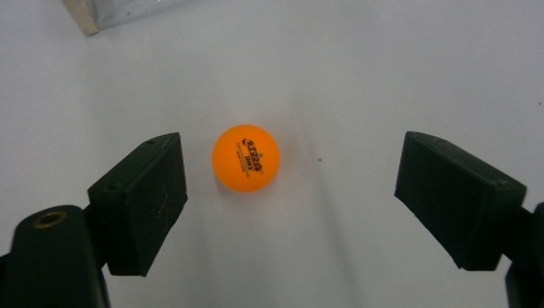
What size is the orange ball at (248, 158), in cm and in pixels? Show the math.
Real size ≈ 3.8 cm
Endpoints: (212, 158), (279, 158)
Apparent size = 279 − 212 = 67 px
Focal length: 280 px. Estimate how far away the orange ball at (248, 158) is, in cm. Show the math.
Depth = focal length × real size / apparent size = 280 × 3.8 / 67 = 15.9 cm
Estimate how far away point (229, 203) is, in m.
0.18
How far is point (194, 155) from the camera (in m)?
0.19
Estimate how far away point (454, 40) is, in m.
0.20
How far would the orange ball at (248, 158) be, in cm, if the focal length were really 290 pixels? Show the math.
Depth = focal length × real size / apparent size = 290 × 3.8 / 67 = 16.4 cm
